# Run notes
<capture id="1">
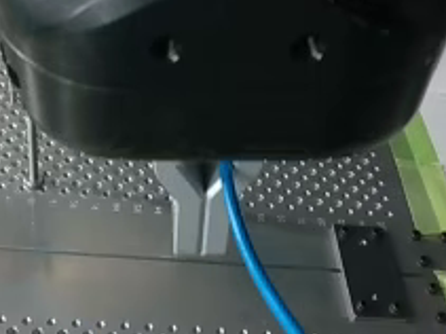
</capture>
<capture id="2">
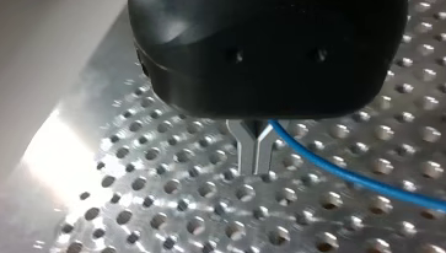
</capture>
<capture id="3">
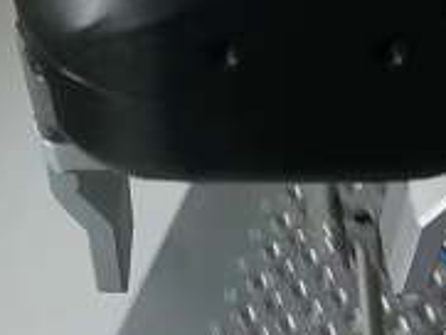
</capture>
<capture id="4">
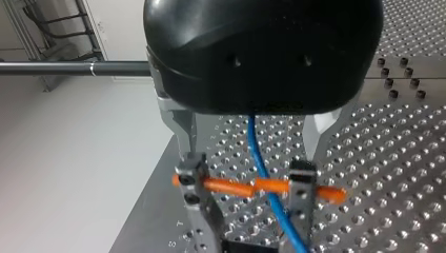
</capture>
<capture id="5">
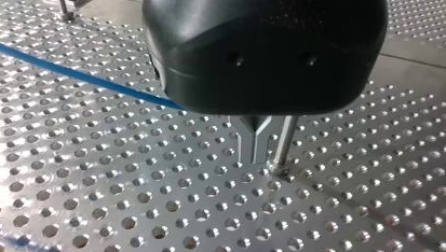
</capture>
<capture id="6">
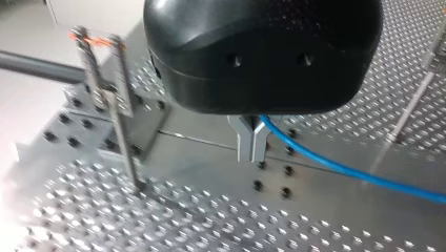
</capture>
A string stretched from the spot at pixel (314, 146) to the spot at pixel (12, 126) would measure 1356 mm.
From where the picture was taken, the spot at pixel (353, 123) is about 424 mm away.
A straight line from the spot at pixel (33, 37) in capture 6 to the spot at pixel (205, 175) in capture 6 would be 1846 mm long.
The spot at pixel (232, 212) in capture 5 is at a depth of 211 mm.
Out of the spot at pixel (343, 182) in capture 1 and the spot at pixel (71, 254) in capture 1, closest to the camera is the spot at pixel (71, 254) in capture 1.
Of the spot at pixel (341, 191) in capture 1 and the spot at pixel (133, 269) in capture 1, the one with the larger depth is the spot at pixel (341, 191) in capture 1.
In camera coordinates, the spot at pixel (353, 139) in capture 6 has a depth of 402 mm.
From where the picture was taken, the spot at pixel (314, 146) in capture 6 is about 388 mm away.
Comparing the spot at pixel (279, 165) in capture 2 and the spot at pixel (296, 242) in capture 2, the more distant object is the spot at pixel (279, 165) in capture 2.
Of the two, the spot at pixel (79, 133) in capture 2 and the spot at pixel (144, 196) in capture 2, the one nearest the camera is the spot at pixel (144, 196) in capture 2.
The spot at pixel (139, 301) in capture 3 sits 377 mm from the camera.
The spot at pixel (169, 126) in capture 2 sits 225 mm from the camera.
